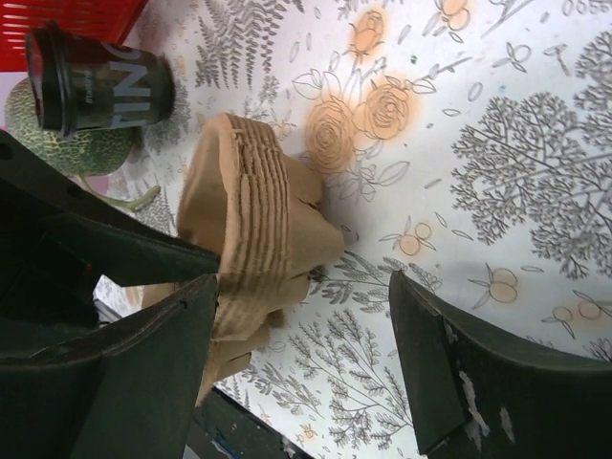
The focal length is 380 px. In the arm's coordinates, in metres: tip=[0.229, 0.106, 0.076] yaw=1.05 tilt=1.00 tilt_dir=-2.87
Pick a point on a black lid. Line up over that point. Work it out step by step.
Black lid: at (45, 48)
Where the gripper would land: (400, 250)
Offset right in the image ≈ -0.247 m
Offset up in the image ≈ 0.121 m
Image right, in the arm's axes = (cos(yaw), sin(yaw)) = (cos(1.05), sin(1.05)) = (0.498, 0.867)
Image up, in the arm's axes = (-sin(yaw), cos(yaw)) = (-0.867, 0.498)
Move = offset right × image right + offset up × image up = -0.247 × (0.498, 0.867) + 0.121 × (-0.867, 0.498) = (-0.228, -0.154) m
New position = tip + move = (0.229, 0.106) + (-0.228, -0.154) = (0.001, -0.048) m
Distance to move = √((-0.228)² + (-0.154)²) = 0.275 m
Lined up before the move (within 0.02 m)? 0.275 ≥ 0.02, so no
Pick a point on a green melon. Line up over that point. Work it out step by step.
Green melon: at (97, 152)
Where the gripper would land: (400, 250)
Offset right in the image ≈ -0.336 m
Offset up in the image ≈ 0.043 m
Image right, in the arm's axes = (cos(yaw), sin(yaw)) = (cos(1.05), sin(1.05)) = (0.498, 0.867)
Image up, in the arm's axes = (-sin(yaw), cos(yaw)) = (-0.867, 0.498)
Move = offset right × image right + offset up × image up = -0.336 × (0.498, 0.867) + 0.043 × (-0.867, 0.498) = (-0.205, -0.270) m
New position = tip + move = (0.229, 0.106) + (-0.205, -0.270) = (0.024, -0.164) m
Distance to move = √((-0.205)² + (-0.270)²) = 0.339 m
Lined up before the move (within 0.02 m)? 0.339 ≥ 0.02, so no
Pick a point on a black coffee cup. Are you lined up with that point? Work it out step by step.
Black coffee cup: at (92, 83)
Where the gripper would land: (400, 250)
Offset right in the image ≈ -0.241 m
Offset up in the image ≈ 0.099 m
Image right, in the arm's axes = (cos(yaw), sin(yaw)) = (cos(1.05), sin(1.05)) = (0.498, 0.867)
Image up, in the arm's axes = (-sin(yaw), cos(yaw)) = (-0.867, 0.498)
Move = offset right × image right + offset up × image up = -0.241 × (0.498, 0.867) + 0.099 × (-0.867, 0.498) = (-0.206, -0.160) m
New position = tip + move = (0.229, 0.106) + (-0.206, -0.160) = (0.023, -0.054) m
Distance to move = √((-0.206)² + (-0.160)²) = 0.261 m
Lined up (within 0.02 m)? 0.261 ≥ 0.02, so no
